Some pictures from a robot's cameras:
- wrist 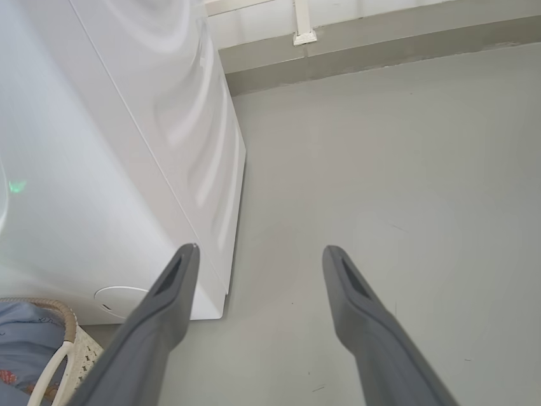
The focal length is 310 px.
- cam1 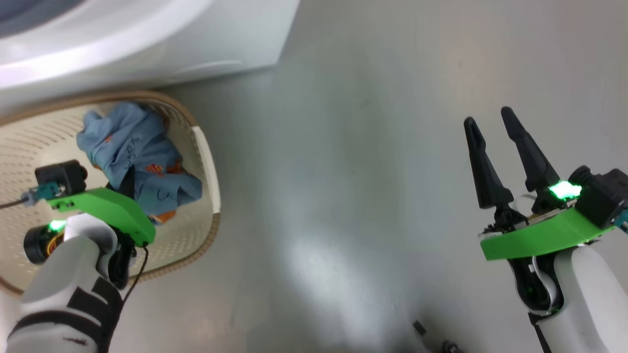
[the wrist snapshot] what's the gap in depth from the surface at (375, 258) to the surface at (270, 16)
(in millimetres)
roughly 454 mm

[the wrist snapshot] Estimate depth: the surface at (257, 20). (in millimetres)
roughly 928 mm

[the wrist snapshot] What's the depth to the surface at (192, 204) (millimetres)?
roughly 363 mm

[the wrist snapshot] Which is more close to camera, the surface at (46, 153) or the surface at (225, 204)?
the surface at (46, 153)

